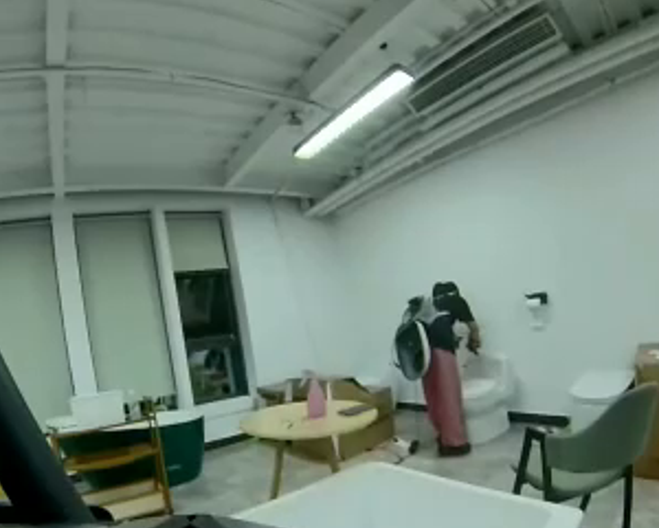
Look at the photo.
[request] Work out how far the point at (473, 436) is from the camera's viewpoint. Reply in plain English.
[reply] Measured from the camera, the point at (473, 436) is 8.1 feet away.
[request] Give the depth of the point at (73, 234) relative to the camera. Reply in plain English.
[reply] The point at (73, 234) lies at roughly 7.9 feet from the camera.
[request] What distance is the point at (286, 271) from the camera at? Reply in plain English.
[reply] Along the camera's viewing axis, the point at (286, 271) is 12.5 feet out.
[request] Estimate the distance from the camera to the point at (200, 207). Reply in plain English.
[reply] The z-distance from the camera to the point at (200, 207) is 10.9 feet.
